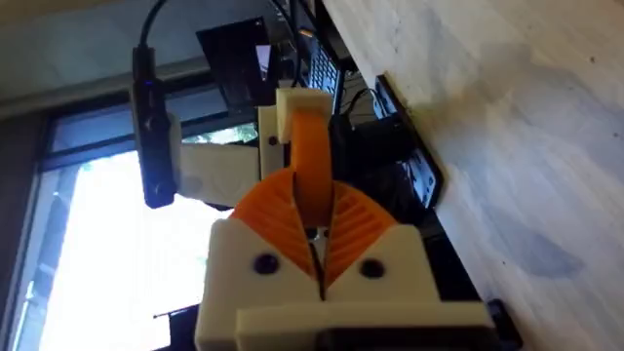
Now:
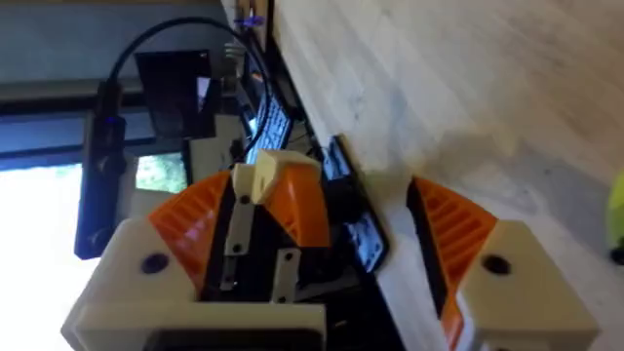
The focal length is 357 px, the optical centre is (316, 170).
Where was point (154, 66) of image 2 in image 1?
[215, 41]
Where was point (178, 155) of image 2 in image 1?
[252, 125]
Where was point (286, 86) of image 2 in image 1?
[335, 38]
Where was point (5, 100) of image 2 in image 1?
[102, 97]
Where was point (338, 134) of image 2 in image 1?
[383, 72]
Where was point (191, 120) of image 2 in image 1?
[256, 89]
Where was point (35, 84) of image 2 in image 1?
[122, 78]
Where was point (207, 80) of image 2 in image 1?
[266, 48]
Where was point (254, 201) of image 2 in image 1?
[280, 140]
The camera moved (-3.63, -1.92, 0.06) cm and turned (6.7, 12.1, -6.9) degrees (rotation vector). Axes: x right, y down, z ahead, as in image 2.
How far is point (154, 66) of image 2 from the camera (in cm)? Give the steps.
In image 1: (215, 41)
Lens distortion: small
With the camera's turn undone = (215, 41) rotated by (-6.7, -12.1, 6.9) degrees = (148, 62)
Parallax in x = 148 - 154 = -6 px, too small to triangulate
Estimated depth ≈ 204.8 cm
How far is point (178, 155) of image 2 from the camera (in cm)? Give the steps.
In image 1: (252, 125)
Lens distortion: small
With the camera's turn undone = (252, 125) rotated by (-6.7, -12.1, 6.9) degrees = (175, 153)
Parallax in x = 175 - 178 = -3 px, too small to triangulate
Estimated depth ≈ 327.1 cm
